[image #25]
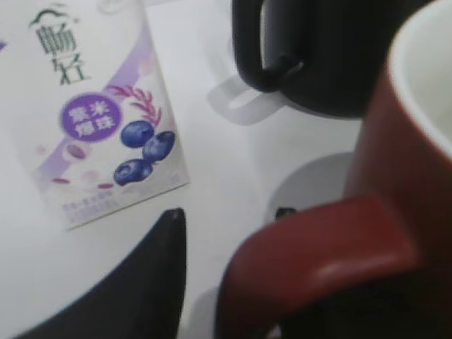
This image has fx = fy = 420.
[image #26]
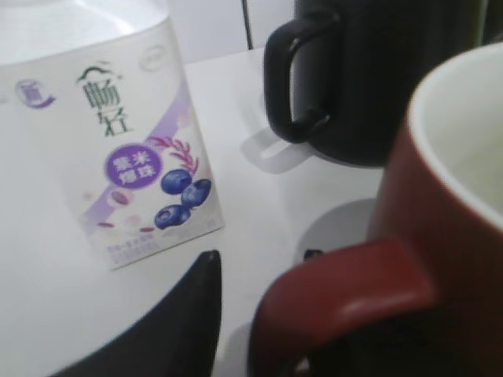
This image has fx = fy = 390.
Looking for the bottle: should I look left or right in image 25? Left
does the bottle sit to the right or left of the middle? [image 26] Left
